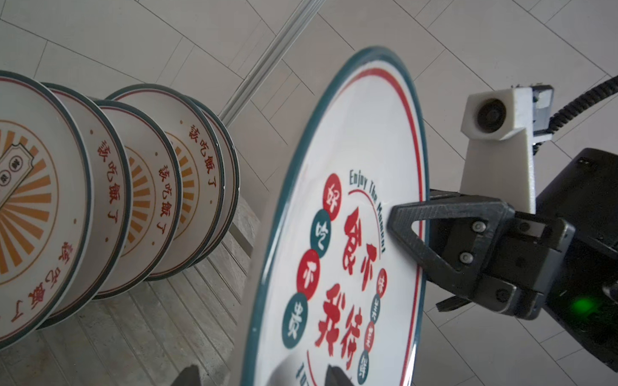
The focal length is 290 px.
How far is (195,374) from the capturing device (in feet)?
0.258

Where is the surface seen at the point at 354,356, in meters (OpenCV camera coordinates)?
(0.024, 0.083, 0.154)

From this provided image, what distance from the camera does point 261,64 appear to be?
2.643 ft

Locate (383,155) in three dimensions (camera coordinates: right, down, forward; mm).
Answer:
(38, -18, 166)

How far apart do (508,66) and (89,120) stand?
75.7 cm

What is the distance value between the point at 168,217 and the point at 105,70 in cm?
43.9

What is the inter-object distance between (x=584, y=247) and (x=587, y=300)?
0.139 ft

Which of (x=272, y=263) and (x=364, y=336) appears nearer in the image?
(x=272, y=263)

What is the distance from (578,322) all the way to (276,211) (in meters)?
0.314

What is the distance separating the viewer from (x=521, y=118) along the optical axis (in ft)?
0.734

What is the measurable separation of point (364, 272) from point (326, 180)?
2.79 inches

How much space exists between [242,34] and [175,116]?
49.2cm

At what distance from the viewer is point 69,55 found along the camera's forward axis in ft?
1.462

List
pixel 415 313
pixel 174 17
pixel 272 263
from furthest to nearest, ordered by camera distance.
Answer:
pixel 174 17, pixel 415 313, pixel 272 263

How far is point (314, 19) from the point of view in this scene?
2.593 ft

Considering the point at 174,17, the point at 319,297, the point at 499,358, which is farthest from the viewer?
the point at 499,358

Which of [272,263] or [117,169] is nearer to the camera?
[272,263]

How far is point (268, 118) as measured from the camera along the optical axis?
824 millimetres

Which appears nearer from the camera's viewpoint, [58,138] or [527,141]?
[58,138]

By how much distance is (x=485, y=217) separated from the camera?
0.692 feet

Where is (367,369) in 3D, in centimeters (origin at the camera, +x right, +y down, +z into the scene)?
(3.3, 9.8, 16.8)

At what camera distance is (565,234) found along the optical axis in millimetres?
207

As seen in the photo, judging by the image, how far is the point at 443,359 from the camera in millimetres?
683
